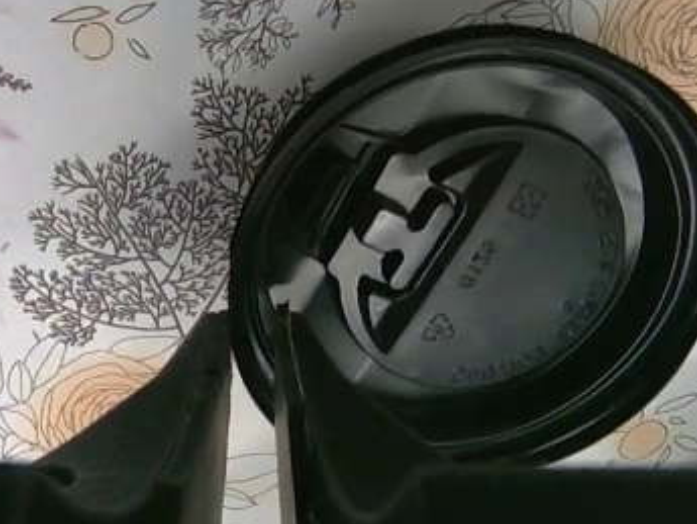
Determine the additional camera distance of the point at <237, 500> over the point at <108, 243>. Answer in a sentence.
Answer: The camera's distance to the point at <237, 500> is greater than its distance to the point at <108, 243> by 3.7 centimeters.
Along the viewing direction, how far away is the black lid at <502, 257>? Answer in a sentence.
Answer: By my estimate, the black lid at <502, 257> is 16.1 centimeters from the camera.
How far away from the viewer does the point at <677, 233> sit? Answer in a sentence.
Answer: The z-distance from the camera to the point at <677, 233> is 16.1 centimeters.
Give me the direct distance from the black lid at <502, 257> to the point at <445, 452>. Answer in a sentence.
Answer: The segment joining the black lid at <502, 257> and the point at <445, 452> has a length of 4.2 centimeters.
